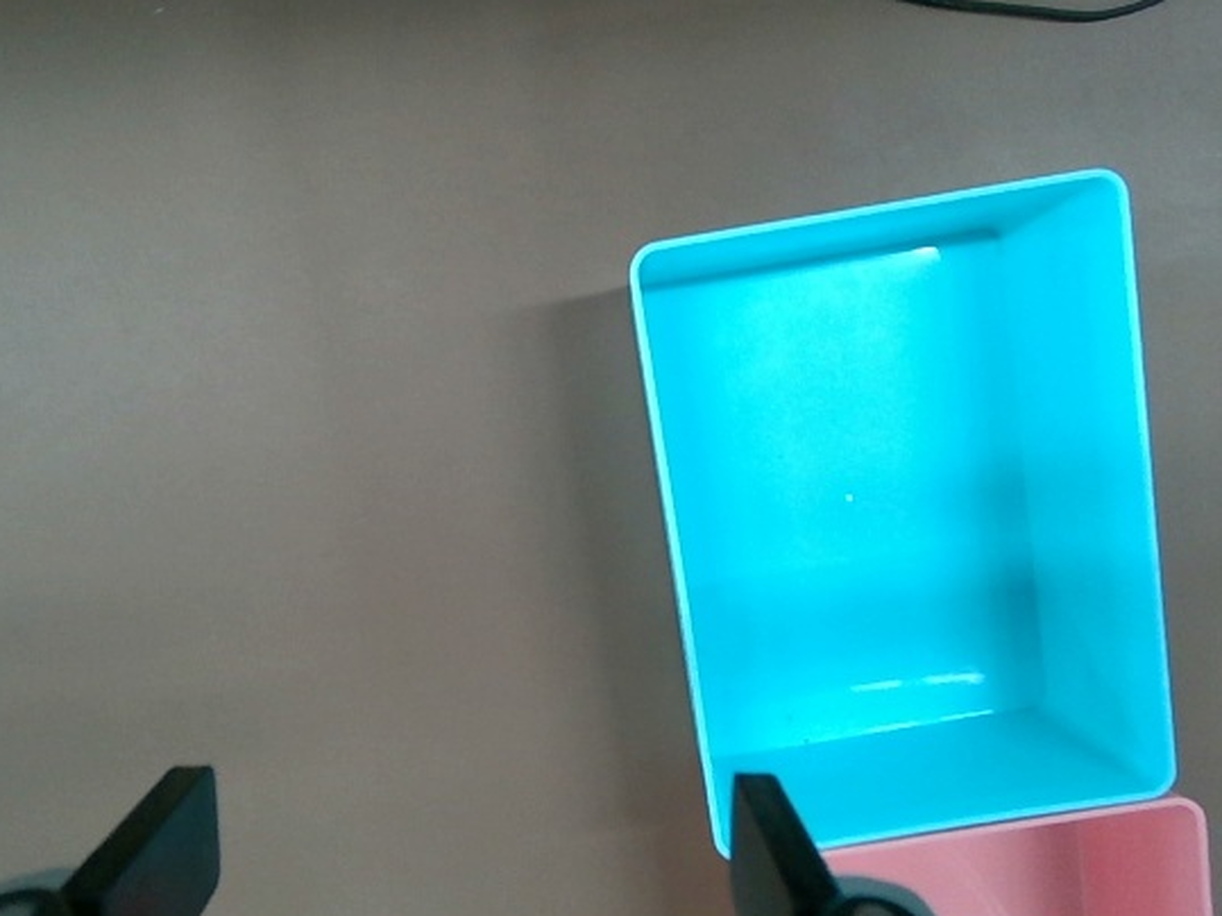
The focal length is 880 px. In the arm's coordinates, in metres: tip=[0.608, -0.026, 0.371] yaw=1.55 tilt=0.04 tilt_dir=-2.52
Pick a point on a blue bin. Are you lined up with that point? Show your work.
Blue bin: pixel (894, 391)
Where the gripper would land: (530, 518)
Offset right in the picture ≈ 0.219 m
Offset up in the picture ≈ 0.076 m
Picture right, in the arm's axes = (cos(yaw), sin(yaw)) = (cos(1.55), sin(1.55)) = (0.021, 1.000)
Picture up, in the arm's axes = (-sin(yaw), cos(yaw)) = (-1.000, 0.021)
Move = offset right × picture right + offset up × picture up = 0.219 × (0.021, 1.000) + 0.076 × (-1.000, 0.021) = (-0.071, 0.221) m
Target = tip + move = (0.608, -0.026) + (-0.071, 0.221) = (0.537, 0.195) m
Length of the move = √((-0.071)² + 0.221²) = 0.232 m
Lined up (within 0.02 m)? 0.232 ≥ 0.02, so no
